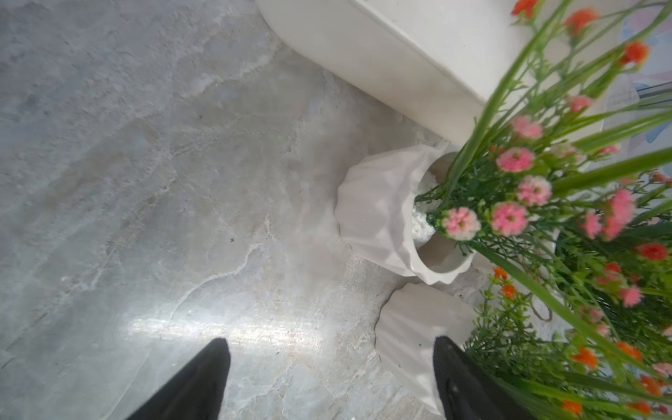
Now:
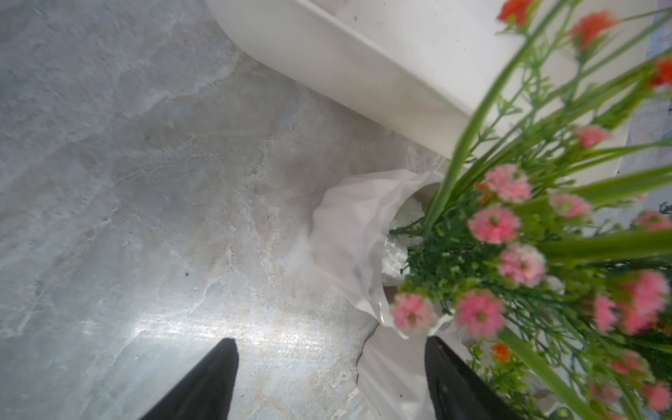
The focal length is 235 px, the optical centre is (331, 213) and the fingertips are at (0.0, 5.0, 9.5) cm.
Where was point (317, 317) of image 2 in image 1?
[341, 284]
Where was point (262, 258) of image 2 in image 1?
[295, 228]
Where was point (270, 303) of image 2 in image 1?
[301, 269]
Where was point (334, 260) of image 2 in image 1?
[362, 223]
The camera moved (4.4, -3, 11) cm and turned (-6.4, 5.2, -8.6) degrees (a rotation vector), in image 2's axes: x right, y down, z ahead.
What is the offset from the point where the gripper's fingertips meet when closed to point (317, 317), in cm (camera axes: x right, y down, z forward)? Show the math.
Same point in image 1: (341, 284)
Lens distortion: small
Corrected for the turn = (341, 284) rotated by (6.4, -5.2, 8.6) degrees = (311, 255)
Disparity in y = 255 - 317 = -62 px
Pixels from centre = 255 - 213 = 42 px
Depth = (focal length × move down - pixels from centre × move ahead) / disparity = (235 × (-3) - 42 × 11) / (-62) = (-705 - 462) / (-62) = -1167 / (-62) = 18.8 cm
Right of the camera ≈ -1.2 cm
Down from the camera ≈ 7.9 cm
Offset = (right, down, depth) - fingertips = (-1.2, 7.9, 18.8) - (0.0, 5.0, 9.5) = (-1.2, 2.9, 9.3) cm
Is that point where the fingertips would close? no
